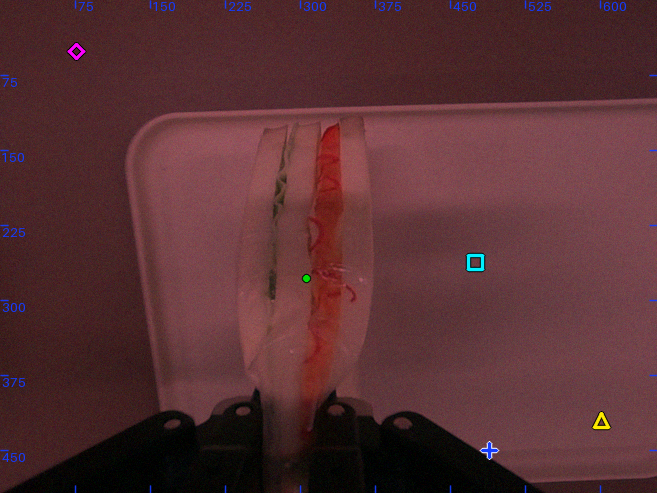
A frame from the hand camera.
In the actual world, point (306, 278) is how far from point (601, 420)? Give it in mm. 285
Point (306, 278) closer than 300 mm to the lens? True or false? true
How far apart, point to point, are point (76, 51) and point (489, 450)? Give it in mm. 386
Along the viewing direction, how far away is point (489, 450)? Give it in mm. 297
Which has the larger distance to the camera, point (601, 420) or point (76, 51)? point (601, 420)
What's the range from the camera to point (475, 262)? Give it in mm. 264
